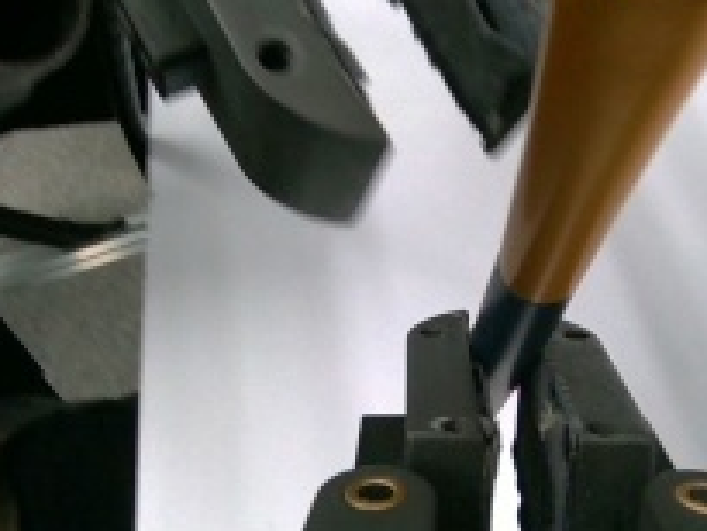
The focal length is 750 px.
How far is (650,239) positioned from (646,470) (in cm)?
17.9

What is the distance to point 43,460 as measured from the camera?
1.319 feet

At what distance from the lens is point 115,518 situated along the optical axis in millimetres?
366

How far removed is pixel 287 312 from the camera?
270 millimetres

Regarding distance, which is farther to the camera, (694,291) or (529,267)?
(694,291)

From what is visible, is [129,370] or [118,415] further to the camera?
[129,370]

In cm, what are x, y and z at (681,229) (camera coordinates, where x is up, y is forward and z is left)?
(1.2, 23.4, -10.6)

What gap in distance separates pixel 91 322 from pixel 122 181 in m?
0.28

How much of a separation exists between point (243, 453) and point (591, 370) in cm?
17.2

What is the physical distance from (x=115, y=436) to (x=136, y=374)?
783mm

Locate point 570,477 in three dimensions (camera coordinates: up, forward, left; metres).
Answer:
(-0.021, 0.073, -0.022)

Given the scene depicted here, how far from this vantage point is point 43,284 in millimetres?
1331

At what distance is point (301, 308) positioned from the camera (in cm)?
26.9

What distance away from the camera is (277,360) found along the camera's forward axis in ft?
0.85

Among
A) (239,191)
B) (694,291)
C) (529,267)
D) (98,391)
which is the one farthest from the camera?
(98,391)

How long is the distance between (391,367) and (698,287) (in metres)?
0.10

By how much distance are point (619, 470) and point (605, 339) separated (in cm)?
15.6

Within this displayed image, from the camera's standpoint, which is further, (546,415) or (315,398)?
(315,398)

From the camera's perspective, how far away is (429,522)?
0.07 m

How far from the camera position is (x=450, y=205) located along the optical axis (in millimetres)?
274

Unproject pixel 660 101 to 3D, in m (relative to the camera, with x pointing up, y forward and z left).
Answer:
(0.011, 0.047, -0.020)

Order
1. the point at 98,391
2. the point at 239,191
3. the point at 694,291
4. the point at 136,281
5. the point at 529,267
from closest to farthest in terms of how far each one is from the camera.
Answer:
the point at 529,267, the point at 694,291, the point at 239,191, the point at 98,391, the point at 136,281

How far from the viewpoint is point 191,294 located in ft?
0.96
